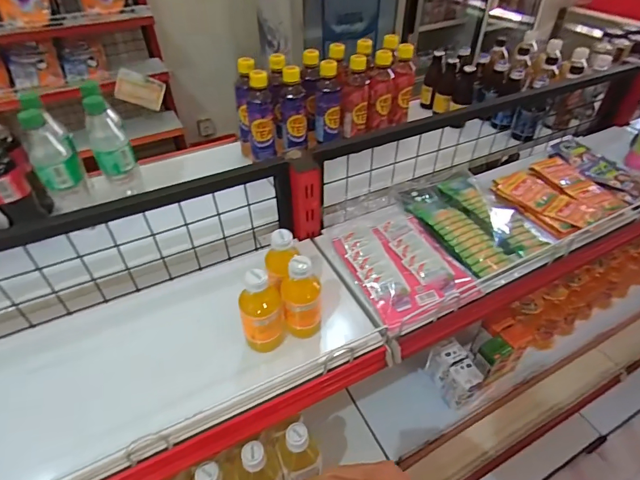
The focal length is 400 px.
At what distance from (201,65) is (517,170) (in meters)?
2.160

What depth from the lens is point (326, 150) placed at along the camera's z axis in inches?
24.60

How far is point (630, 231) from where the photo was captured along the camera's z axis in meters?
0.721

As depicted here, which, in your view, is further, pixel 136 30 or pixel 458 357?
pixel 136 30

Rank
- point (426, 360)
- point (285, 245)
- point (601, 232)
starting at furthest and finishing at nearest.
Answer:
point (426, 360) → point (601, 232) → point (285, 245)

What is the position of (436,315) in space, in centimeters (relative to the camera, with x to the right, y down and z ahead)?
(16.3, 10.6, 55.7)

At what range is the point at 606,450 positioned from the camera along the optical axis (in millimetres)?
1369

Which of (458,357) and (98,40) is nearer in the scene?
(458,357)

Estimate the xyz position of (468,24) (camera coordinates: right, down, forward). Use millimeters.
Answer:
(789, -1140, 2102)

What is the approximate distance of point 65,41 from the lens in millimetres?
1832

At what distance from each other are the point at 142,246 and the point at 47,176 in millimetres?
194

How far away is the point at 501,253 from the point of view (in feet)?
2.078

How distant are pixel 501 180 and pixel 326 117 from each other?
36.3cm

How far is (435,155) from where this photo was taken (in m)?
0.761

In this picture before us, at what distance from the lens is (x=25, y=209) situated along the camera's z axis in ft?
2.123

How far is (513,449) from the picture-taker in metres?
1.061

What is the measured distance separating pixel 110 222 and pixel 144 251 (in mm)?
71

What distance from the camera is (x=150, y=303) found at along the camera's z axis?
646 millimetres

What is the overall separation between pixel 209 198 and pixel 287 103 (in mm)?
284

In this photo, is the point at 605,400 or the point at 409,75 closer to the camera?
the point at 409,75

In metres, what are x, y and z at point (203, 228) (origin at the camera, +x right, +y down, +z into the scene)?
(-0.183, -0.017, 0.623)

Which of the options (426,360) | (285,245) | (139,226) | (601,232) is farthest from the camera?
(426,360)

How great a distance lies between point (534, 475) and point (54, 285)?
4.985ft
